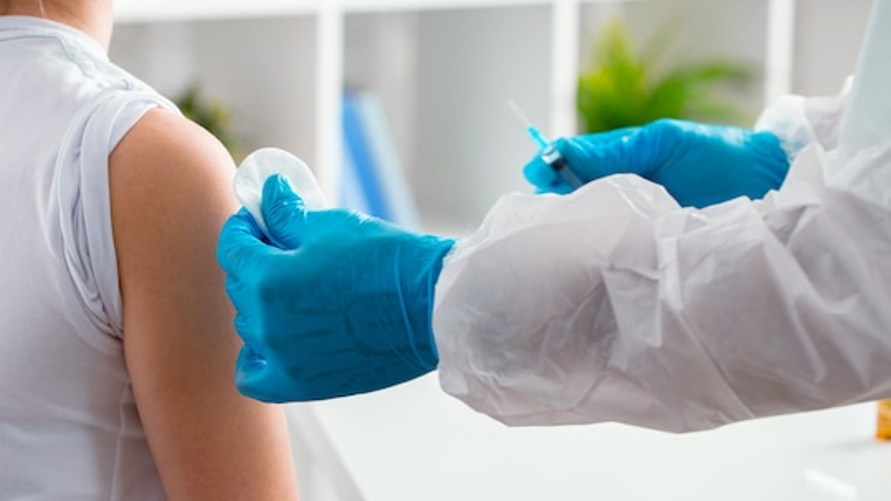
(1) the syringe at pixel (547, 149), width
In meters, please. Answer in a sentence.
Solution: The syringe at pixel (547, 149) is approximately 0.01 meters in width.
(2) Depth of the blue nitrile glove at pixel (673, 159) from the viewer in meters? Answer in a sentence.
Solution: The blue nitrile glove at pixel (673, 159) is at a depth of 1.43 meters.
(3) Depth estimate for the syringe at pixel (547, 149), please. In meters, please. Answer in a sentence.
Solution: As far as I can tell, the syringe at pixel (547, 149) is 1.40 meters from the camera.
